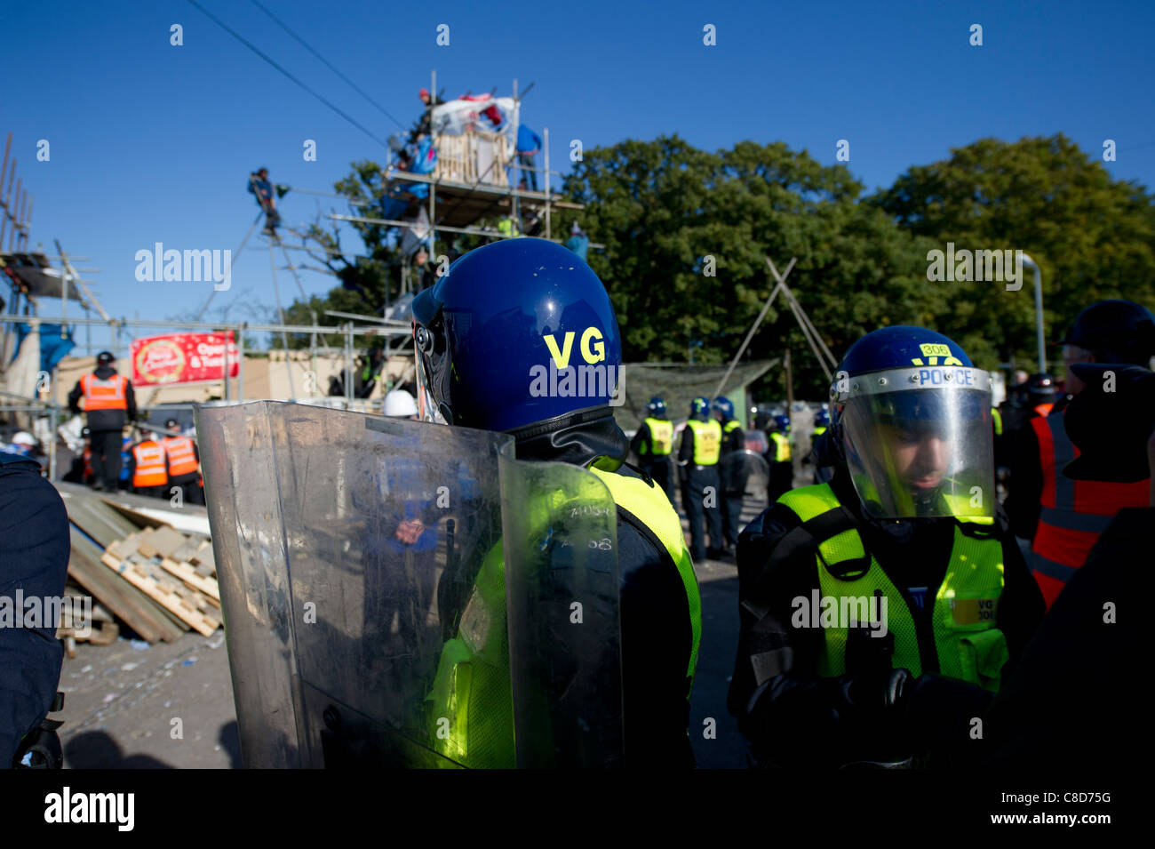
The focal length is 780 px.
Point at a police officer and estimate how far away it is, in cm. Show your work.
Location: (584, 432)
Opposite edges: (481, 247), (689, 764)
Apparent size = sqrt((689 - 481)^2 + (764 - 247)^2) = 557 px
Physical size ≈ 90.1 cm
Depth = focal length * physical size / apparent size = 780 * 90.1 / 557 = 126.2 cm
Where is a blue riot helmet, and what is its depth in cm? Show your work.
Location: (516, 340)
Opposite edges: (417, 351), (616, 328)
Apparent size = sqrt((616 - 417)^2 + (351 - 328)^2) = 200 px
Physical size ≈ 32.8 cm
Depth = focal length * physical size / apparent size = 780 * 32.8 / 200 = 127.9 cm
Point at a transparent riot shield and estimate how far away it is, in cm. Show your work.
Location: (349, 578)
Opposite edges: (331, 412), (366, 764)
Apparent size = sqrt((366 - 331)^2 + (764 - 412)^2) = 354 px
Physical size ≈ 45.1 cm
Depth = focal length * physical size / apparent size = 780 * 45.1 / 354 = 99.4 cm
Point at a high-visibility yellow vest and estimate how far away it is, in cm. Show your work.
Location: (488, 641)
Opposite edges: (430, 736), (668, 500)
Apparent size = sqrt((668 - 430)^2 + (736 - 500)^2) = 335 px
Physical size ≈ 42.3 cm
Depth = focal length * physical size / apparent size = 780 * 42.3 / 335 = 98.5 cm
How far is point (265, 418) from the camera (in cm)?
99.5
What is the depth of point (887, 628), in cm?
143.5
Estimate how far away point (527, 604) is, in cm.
82.3
